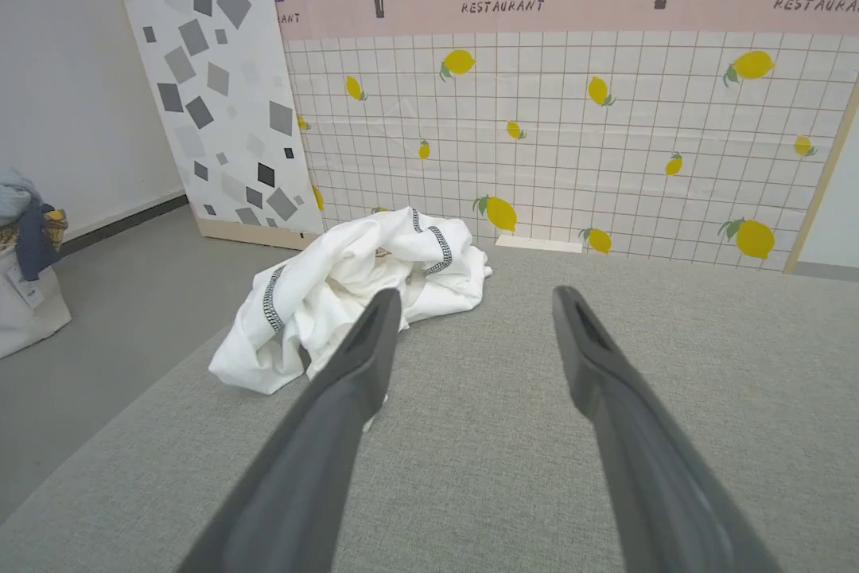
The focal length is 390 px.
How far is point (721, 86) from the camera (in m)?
0.753
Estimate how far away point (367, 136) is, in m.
1.038
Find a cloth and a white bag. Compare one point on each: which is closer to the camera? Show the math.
Cloth: pixel (314, 291), depth ≈ 29.8 cm
White bag: pixel (31, 303), depth ≈ 91.9 cm
Compare the depths: 29.8 < 91.9
Answer: cloth
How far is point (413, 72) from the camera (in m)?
0.919
